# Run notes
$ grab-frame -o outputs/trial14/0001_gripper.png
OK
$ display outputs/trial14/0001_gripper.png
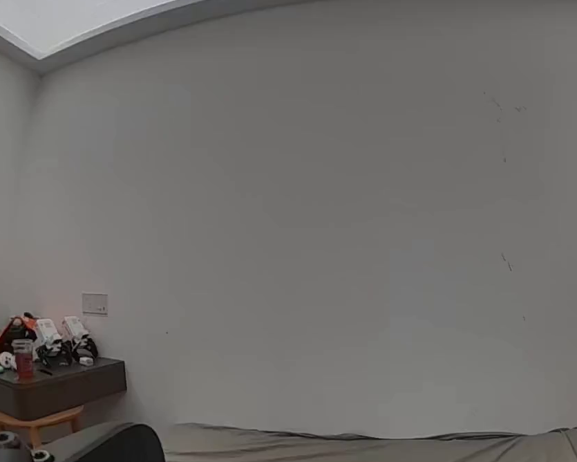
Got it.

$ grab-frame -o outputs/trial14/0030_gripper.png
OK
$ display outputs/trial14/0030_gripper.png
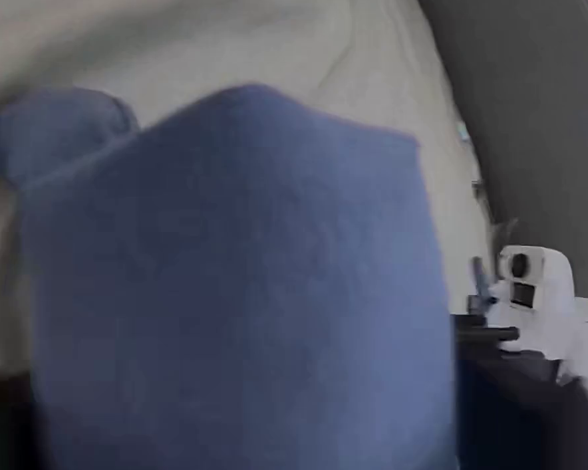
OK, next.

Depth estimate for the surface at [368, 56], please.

The range from the camera to the surface at [368, 56] is 1 foot.

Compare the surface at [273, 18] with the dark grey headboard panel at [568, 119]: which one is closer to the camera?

Looking at the surface at [273, 18] and the dark grey headboard panel at [568, 119], what sits nearer the lens is the surface at [273, 18].

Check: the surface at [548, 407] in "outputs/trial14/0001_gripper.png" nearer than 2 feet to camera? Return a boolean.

false

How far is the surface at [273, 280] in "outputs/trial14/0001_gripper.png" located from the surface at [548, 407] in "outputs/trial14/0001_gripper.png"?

Going straight from the surface at [273, 280] in "outputs/trial14/0001_gripper.png" to the surface at [548, 407] in "outputs/trial14/0001_gripper.png" covers 4 feet.

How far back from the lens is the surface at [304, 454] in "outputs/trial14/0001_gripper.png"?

From the lens, the surface at [304, 454] in "outputs/trial14/0001_gripper.png" is about 4 feet away.

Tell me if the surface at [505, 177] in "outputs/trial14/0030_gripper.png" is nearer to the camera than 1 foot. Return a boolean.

false

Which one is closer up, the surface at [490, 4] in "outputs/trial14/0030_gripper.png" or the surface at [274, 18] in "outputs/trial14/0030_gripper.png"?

Between the surface at [490, 4] in "outputs/trial14/0030_gripper.png" and the surface at [274, 18] in "outputs/trial14/0030_gripper.png", the one that comes first in depth is the surface at [274, 18] in "outputs/trial14/0030_gripper.png".

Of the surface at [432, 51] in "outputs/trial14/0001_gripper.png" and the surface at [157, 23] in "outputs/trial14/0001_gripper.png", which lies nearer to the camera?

Between the surface at [432, 51] in "outputs/trial14/0001_gripper.png" and the surface at [157, 23] in "outputs/trial14/0001_gripper.png", the one more in the foreground is the surface at [432, 51] in "outputs/trial14/0001_gripper.png".

